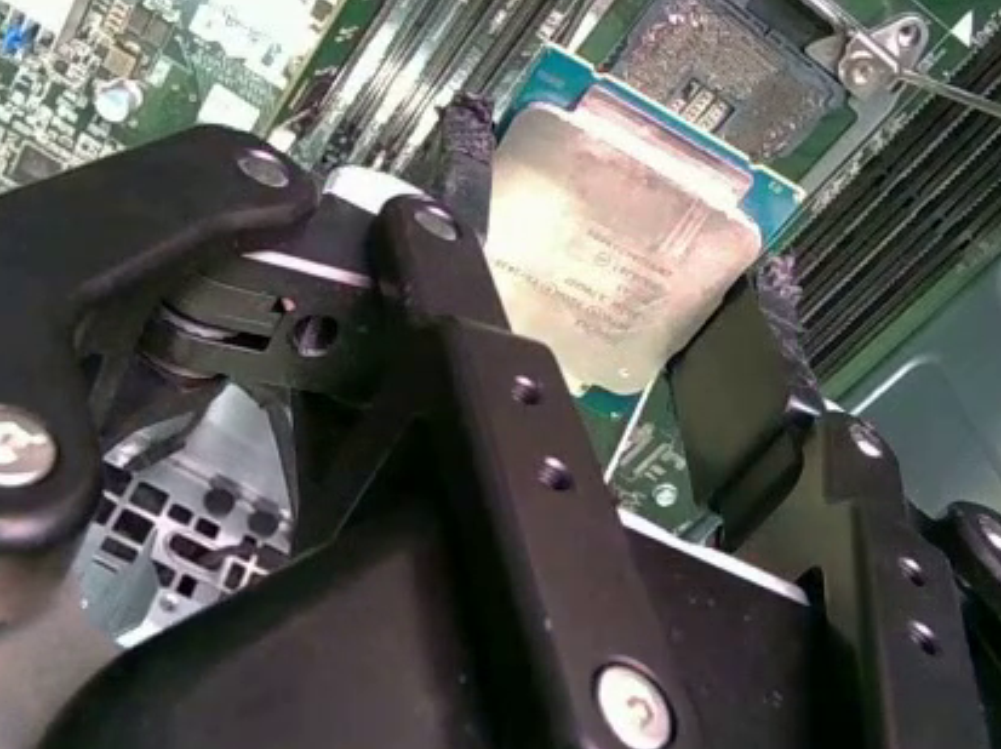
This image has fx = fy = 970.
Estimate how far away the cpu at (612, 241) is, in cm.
15.3
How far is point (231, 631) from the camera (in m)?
0.061
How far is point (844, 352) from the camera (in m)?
0.271
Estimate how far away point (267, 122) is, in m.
0.215
